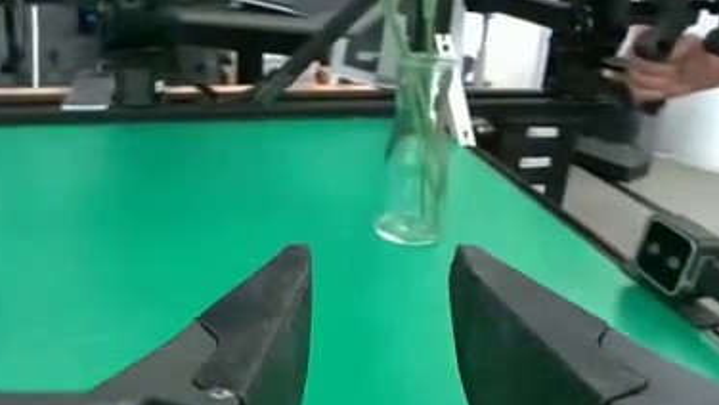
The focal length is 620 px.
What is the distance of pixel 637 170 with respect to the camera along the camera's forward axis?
3.33 meters

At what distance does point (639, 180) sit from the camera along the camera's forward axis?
3.30 metres

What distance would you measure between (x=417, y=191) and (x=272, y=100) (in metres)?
0.35

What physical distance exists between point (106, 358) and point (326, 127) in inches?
19.27

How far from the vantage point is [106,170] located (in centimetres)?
61.9

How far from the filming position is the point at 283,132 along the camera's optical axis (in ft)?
2.51

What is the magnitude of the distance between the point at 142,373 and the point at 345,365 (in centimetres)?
31.8

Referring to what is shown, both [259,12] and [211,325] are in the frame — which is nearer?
[211,325]

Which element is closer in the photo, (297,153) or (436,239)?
(436,239)

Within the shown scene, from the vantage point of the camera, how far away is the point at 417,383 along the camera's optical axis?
1.182 ft

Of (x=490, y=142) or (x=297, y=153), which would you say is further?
(x=490, y=142)

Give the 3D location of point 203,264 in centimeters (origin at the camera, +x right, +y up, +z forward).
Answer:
(-12.0, -4.7, 47.1)

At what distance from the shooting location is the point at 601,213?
2.89m

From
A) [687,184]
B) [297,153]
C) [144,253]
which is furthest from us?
[687,184]

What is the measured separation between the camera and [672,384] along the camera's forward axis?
0.211 ft

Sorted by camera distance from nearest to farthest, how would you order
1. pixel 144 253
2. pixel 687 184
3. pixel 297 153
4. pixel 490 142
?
1. pixel 144 253
2. pixel 297 153
3. pixel 490 142
4. pixel 687 184

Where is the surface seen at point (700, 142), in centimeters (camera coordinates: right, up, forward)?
(186.7, 33.6, 345.5)

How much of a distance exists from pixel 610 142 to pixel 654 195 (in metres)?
0.46

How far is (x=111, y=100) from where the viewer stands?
772 mm

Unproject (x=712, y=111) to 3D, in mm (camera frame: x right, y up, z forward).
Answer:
(1888, 492, 3368)

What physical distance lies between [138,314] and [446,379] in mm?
202

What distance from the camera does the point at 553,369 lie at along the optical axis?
3.06 inches
